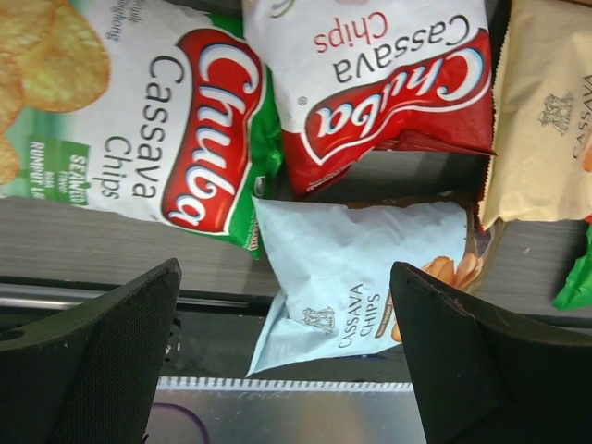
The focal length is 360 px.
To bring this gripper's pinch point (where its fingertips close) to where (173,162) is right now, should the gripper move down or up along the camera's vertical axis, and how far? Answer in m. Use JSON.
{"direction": "up", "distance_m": 0.056}

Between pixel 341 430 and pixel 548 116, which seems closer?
pixel 548 116

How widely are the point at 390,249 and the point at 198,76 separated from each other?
179 mm

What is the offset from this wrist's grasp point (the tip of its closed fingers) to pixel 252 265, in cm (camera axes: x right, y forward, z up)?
(-4.2, 22.1, -2.4)

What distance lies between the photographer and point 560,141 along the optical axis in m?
0.279

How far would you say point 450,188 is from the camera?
0.364 metres

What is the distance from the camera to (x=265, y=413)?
49.4 centimetres

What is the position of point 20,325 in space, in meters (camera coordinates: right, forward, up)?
(-0.268, 0.349, -0.098)

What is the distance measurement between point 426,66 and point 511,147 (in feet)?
0.351

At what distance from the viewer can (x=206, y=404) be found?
1.523ft

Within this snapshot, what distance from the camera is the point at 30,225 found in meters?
0.310

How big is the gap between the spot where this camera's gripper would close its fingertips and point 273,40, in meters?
0.129

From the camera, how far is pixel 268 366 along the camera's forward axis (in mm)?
324

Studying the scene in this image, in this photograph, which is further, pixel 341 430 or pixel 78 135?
pixel 341 430

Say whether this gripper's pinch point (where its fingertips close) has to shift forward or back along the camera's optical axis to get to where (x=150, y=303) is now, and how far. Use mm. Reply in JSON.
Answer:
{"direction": "back", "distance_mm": 33}

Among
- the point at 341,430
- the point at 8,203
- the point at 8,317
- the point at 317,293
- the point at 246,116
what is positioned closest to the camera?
the point at 246,116

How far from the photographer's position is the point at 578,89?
0.275m

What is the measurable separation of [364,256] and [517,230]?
0.244m

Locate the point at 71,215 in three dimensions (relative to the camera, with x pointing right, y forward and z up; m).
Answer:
(-0.195, 0.312, 0.007)

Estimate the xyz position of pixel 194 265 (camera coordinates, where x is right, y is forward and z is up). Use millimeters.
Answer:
(-101, 359, -41)

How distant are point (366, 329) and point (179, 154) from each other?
0.197 metres

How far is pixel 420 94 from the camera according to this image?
0.258 meters

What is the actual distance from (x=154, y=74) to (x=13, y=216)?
0.206 meters

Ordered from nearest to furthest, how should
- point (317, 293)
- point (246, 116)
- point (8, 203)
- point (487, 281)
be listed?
1. point (246, 116)
2. point (317, 293)
3. point (8, 203)
4. point (487, 281)

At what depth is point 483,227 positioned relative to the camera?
0.983 feet

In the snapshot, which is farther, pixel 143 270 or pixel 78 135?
pixel 143 270

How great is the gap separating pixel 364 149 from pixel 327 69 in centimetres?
7.7
